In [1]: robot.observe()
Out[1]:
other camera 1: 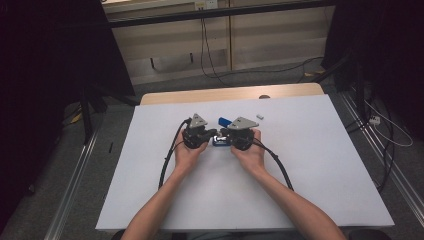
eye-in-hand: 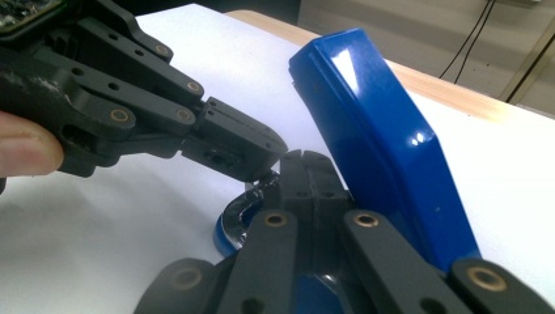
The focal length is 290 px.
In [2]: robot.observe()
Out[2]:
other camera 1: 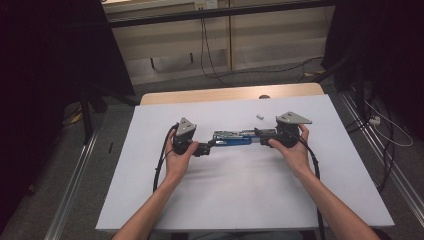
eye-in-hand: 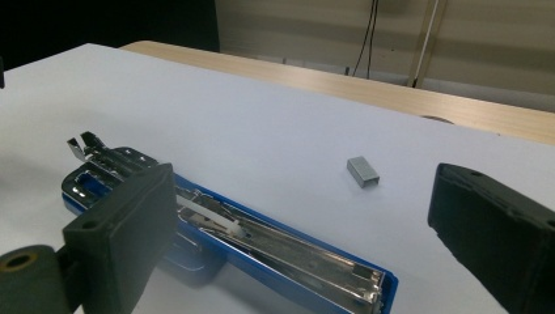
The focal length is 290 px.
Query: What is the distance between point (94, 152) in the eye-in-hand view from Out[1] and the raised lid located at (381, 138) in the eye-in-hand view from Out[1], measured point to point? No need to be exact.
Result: roughly 0.08 m
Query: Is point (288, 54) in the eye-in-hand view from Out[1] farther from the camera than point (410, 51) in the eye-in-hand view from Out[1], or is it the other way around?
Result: point (410, 51) in the eye-in-hand view from Out[1]
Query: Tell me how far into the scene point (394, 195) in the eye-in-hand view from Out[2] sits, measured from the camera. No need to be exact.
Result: roughly 0.19 m
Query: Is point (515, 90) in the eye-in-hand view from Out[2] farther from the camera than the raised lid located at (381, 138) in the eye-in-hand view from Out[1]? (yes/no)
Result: yes
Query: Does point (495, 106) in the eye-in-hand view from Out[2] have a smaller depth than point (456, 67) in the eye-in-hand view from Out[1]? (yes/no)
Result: yes
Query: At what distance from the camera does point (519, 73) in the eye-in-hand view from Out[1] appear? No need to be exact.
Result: roughly 1.07 m
